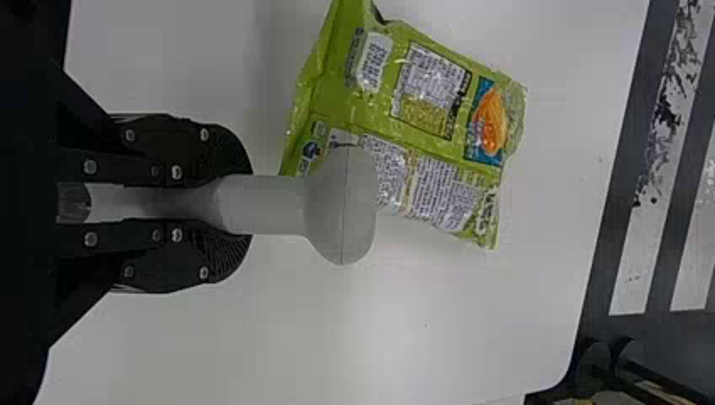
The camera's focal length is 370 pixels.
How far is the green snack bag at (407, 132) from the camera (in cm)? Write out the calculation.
True size ≈ 12.8 cm
Opposite edges: (381, 206), (439, 44)
Apparent size = √((439 − 381)² + (206 − 44)²) = 172 px
Depth = focal length × true size / apparent size = 370 × 12.8 / 172 = 27.5 cm
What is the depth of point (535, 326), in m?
0.467
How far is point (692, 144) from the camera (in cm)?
219.9
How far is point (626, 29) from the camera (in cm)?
47.1
